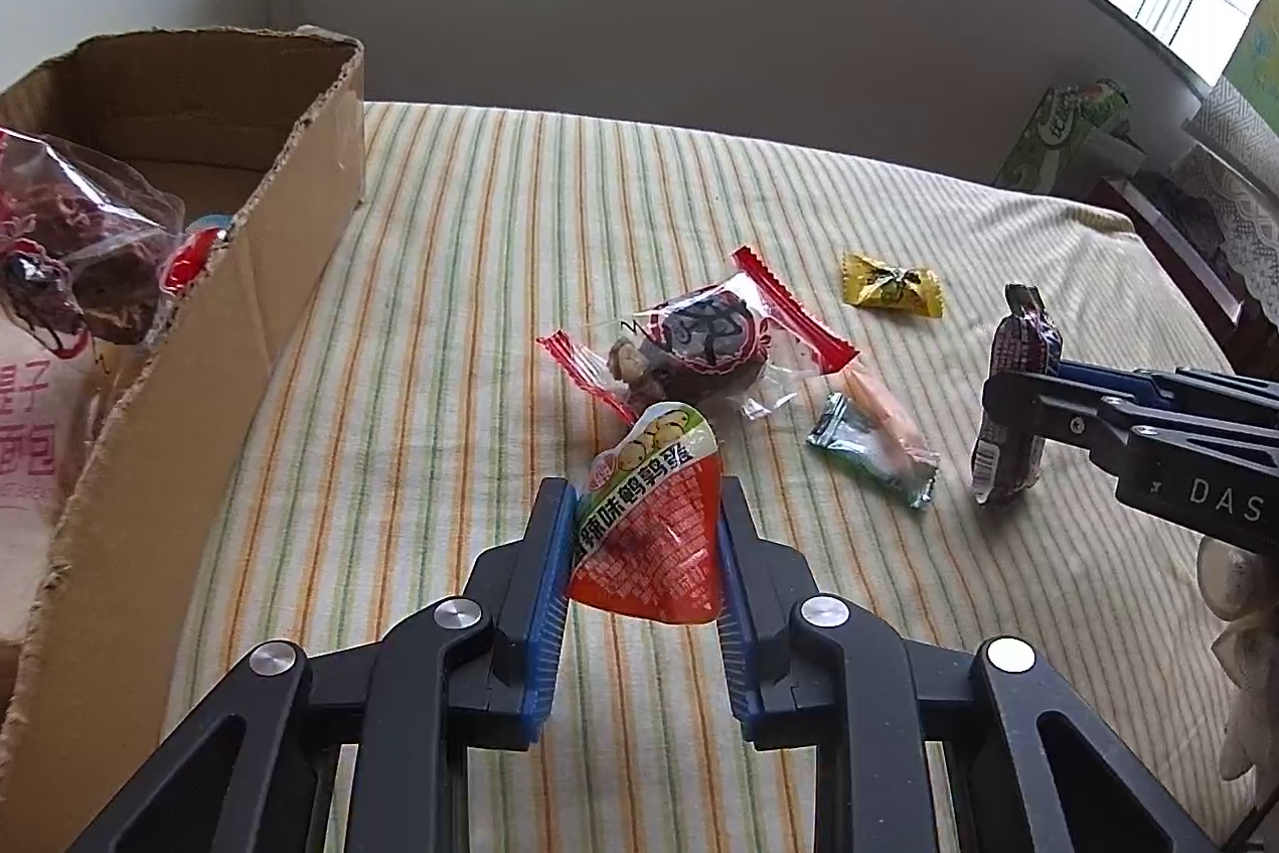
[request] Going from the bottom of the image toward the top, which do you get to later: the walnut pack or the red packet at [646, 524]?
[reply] The walnut pack
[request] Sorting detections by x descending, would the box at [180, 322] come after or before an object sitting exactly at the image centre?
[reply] After
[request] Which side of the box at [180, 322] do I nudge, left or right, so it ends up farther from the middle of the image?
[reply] Right
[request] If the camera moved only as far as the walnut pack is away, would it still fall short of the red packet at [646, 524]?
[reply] No
